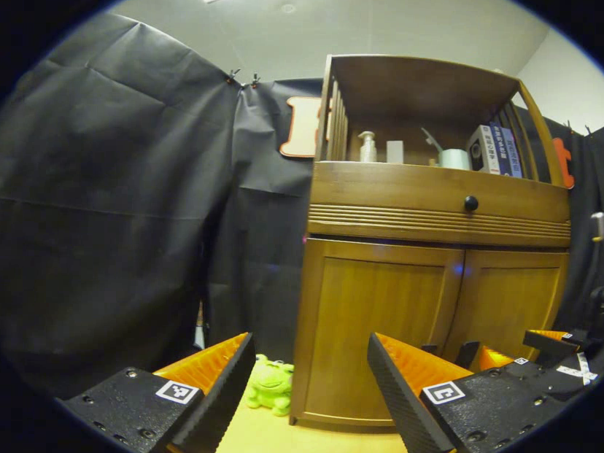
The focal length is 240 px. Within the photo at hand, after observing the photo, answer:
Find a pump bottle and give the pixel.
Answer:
(367, 146)

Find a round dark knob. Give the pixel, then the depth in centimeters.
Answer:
[470, 203], 30.8 centimeters

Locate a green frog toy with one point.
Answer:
(270,386)

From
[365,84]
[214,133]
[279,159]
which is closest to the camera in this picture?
[365,84]

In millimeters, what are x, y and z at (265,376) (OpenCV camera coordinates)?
(-103, 443, 490)

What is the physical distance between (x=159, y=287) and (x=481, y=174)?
79.9 cm

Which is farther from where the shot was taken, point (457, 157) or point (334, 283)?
point (457, 157)

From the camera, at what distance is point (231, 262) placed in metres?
0.77

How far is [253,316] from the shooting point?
0.81 meters

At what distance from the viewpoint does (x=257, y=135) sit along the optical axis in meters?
0.86

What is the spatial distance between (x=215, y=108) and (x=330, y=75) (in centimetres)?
48.5

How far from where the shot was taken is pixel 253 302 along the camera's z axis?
0.81 metres

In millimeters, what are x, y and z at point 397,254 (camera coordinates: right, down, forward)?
(153, 51, 349)

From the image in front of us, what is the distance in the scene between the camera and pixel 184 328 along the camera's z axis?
0.64m

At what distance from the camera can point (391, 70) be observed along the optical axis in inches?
19.76

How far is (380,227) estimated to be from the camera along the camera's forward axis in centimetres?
36.0

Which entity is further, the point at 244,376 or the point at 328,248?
the point at 328,248

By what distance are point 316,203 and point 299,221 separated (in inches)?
17.25

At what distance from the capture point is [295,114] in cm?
89.0

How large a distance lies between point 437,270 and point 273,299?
24.23 inches
